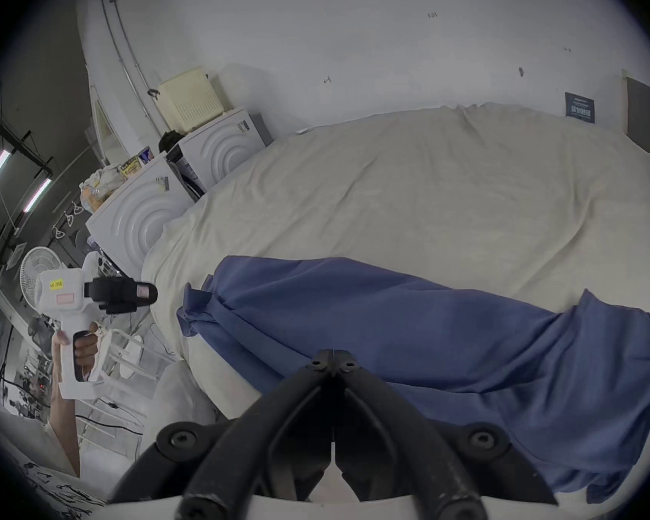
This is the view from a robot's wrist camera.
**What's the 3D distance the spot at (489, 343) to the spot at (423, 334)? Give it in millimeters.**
Approximately 56 millimeters.

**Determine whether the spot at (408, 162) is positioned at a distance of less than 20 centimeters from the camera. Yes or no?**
No.

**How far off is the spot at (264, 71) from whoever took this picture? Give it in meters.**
Approximately 1.014 meters.

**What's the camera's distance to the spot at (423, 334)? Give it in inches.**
Approximately 6.2 inches.

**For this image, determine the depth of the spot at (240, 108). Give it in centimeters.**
Approximately 114.6 centimeters.

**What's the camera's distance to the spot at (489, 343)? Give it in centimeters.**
Approximately 12.6 centimeters.

